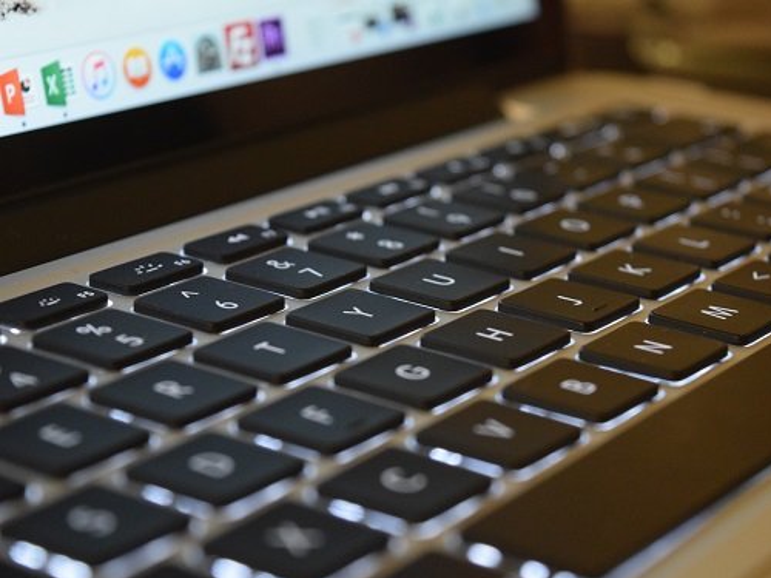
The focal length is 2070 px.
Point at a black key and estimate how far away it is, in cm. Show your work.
Pixel: (296, 543)
Edges: (205, 546), (384, 543)
Span in pixels = √((384 - 205)² + (546 - 543)²) = 179 px
Actual span ≈ 2.0 cm
Depth = focal length × actual span / span in pixels = 2070 × 2.0 / 179 = 23.1 cm
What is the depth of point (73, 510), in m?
0.23
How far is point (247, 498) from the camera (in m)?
0.24
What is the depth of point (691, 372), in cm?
28.5
